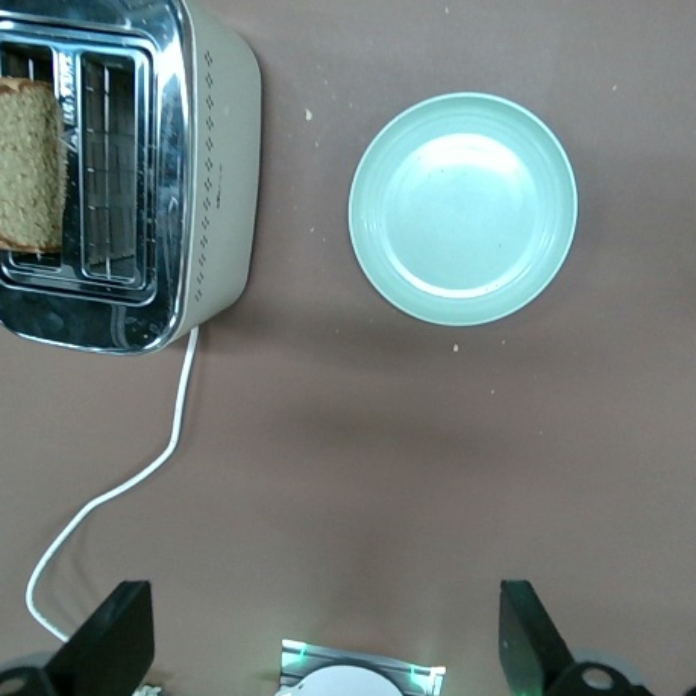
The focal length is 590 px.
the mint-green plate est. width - 20 cm
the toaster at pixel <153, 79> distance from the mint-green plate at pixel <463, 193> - 28 cm
